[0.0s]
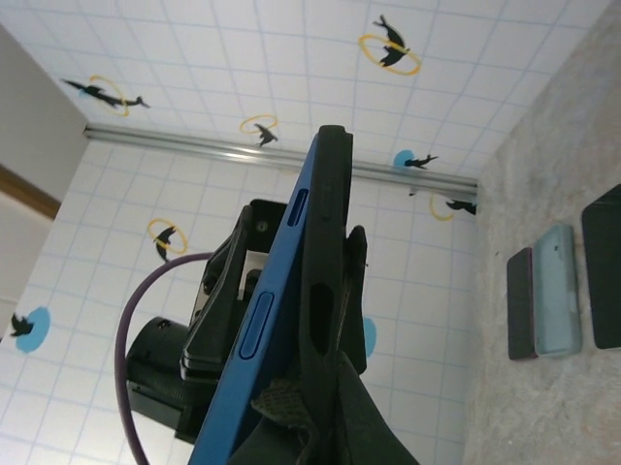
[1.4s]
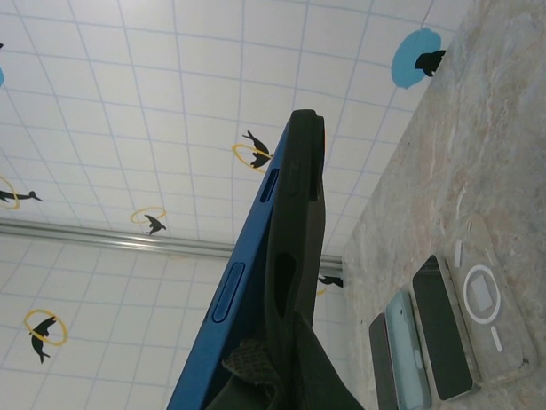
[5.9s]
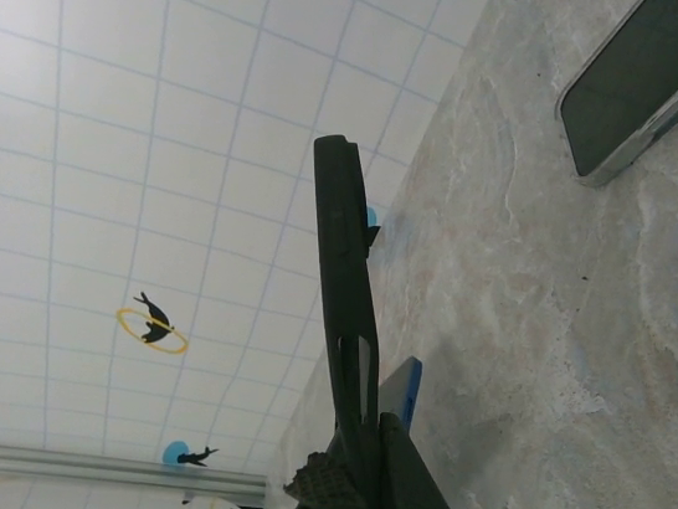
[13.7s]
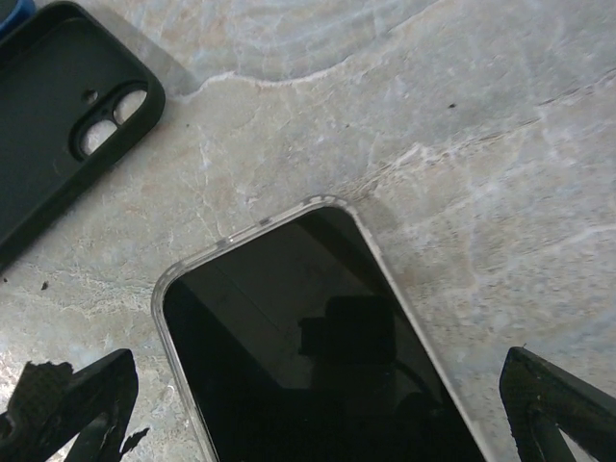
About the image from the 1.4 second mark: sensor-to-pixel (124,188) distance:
764mm
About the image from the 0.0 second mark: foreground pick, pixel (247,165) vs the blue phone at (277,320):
The blue phone at (277,320)
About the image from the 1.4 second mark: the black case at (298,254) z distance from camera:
84mm
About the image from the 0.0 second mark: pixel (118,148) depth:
941mm
